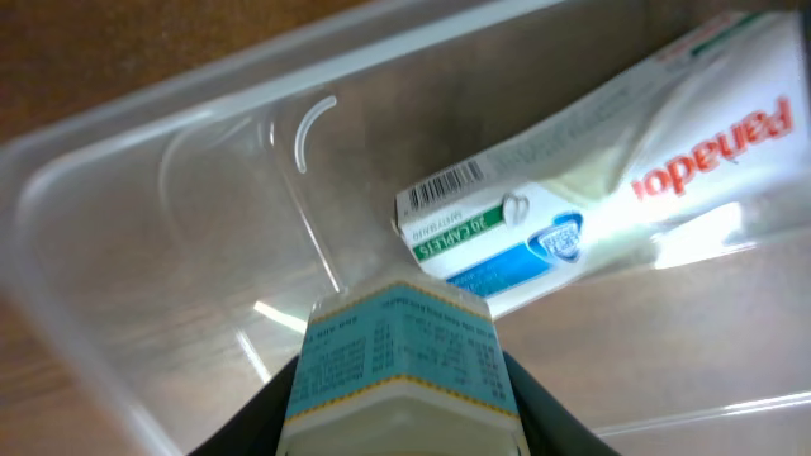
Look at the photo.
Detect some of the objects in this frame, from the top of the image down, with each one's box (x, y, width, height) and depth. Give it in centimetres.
clear plastic container: [0, 0, 811, 455]; 17.9 cm
white Panadol box: [397, 13, 413, 304]; 11.4 cm

